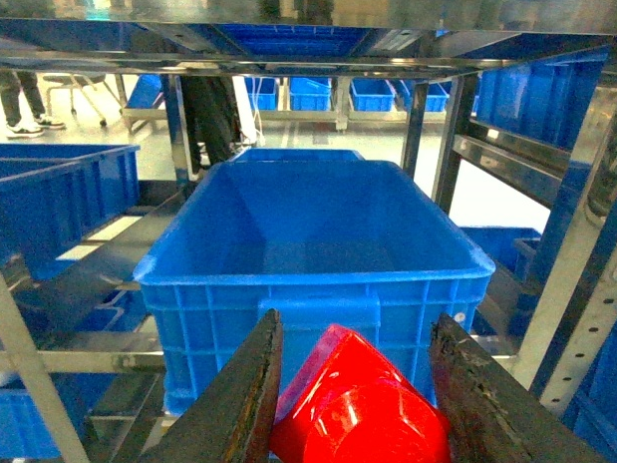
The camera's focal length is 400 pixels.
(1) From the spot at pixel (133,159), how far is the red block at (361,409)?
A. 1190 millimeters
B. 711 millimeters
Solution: A
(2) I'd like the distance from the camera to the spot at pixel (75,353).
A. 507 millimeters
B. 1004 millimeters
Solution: A
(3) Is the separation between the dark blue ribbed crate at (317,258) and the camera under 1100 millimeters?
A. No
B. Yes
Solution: B
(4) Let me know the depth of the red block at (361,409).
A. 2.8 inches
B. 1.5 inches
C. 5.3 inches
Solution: A
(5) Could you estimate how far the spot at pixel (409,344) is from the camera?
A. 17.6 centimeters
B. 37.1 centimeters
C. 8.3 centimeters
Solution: B
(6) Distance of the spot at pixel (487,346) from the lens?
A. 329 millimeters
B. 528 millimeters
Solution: B
